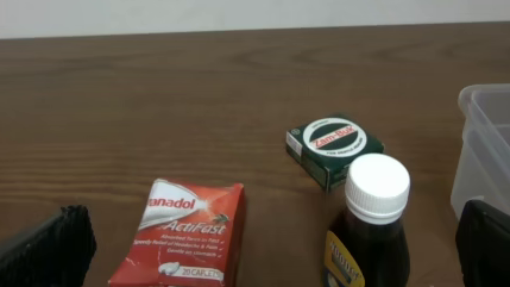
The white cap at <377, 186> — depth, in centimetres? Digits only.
18.1
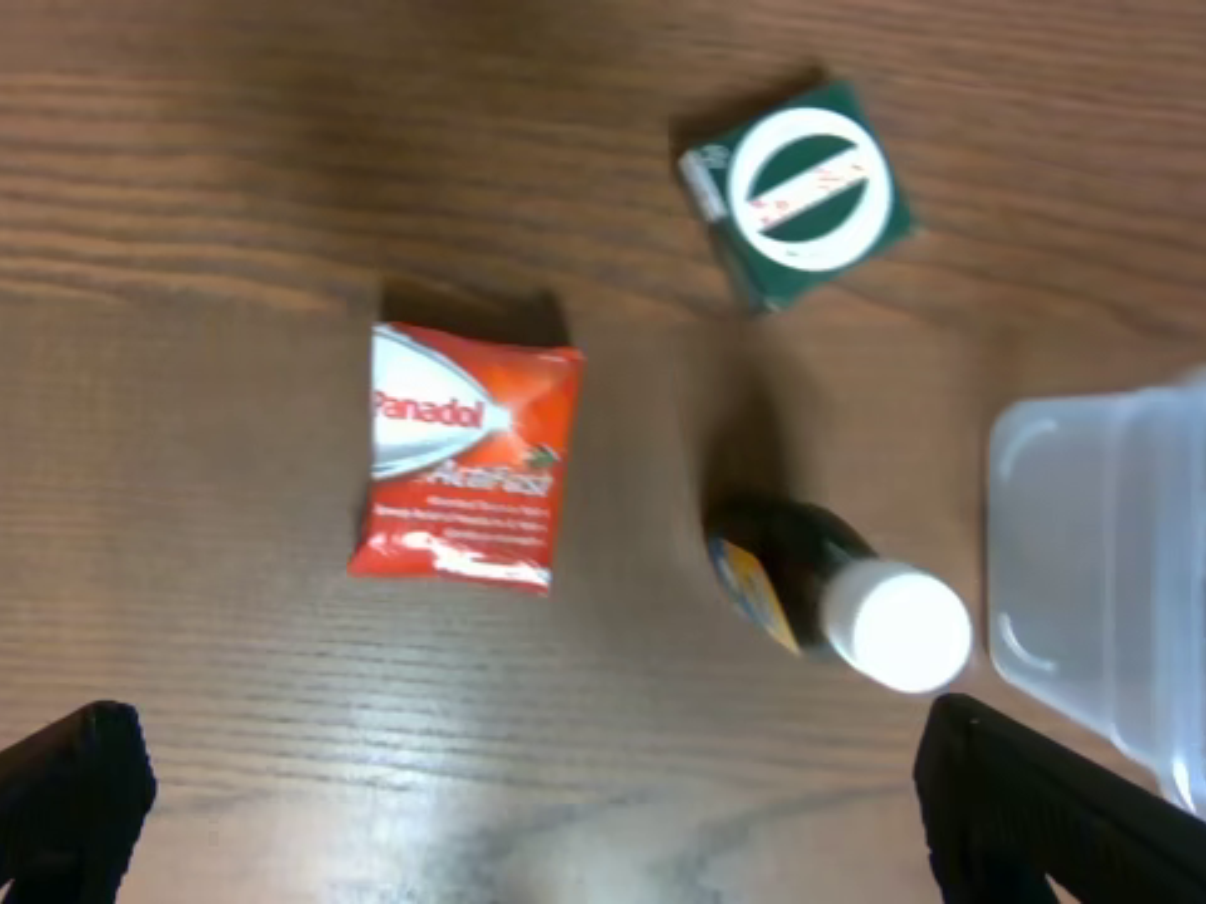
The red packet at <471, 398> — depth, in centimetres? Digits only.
27.2
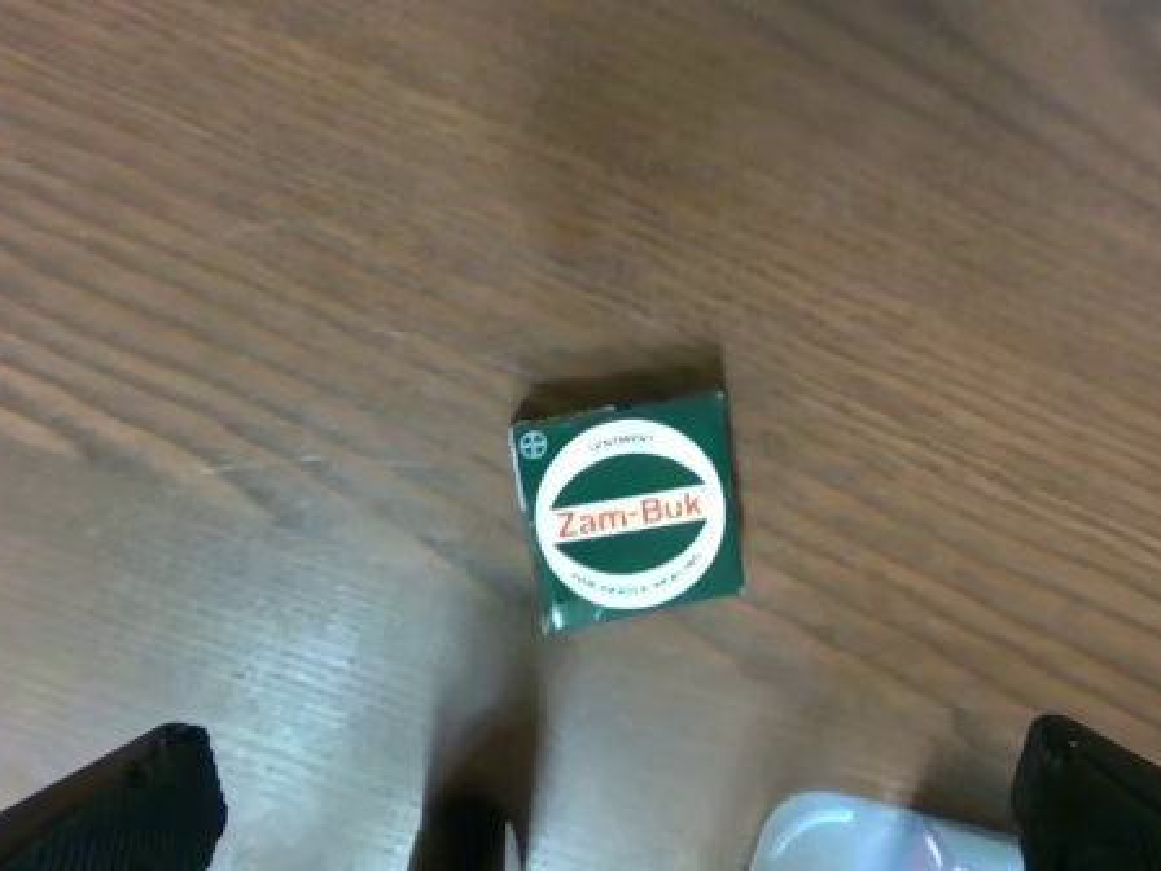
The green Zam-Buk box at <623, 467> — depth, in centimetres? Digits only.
24.9
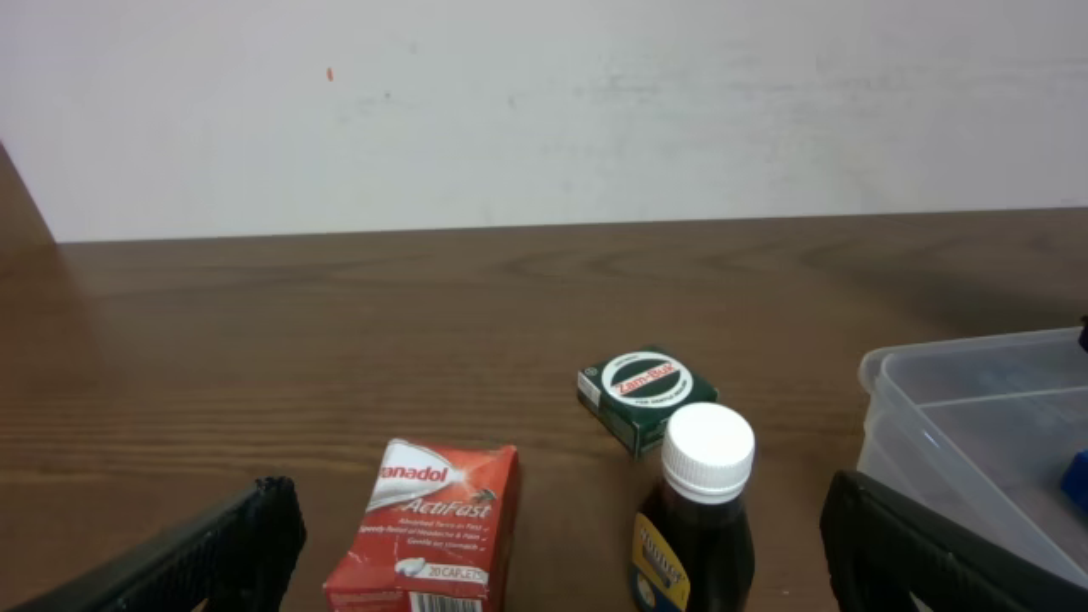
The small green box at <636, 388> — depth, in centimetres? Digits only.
34.0
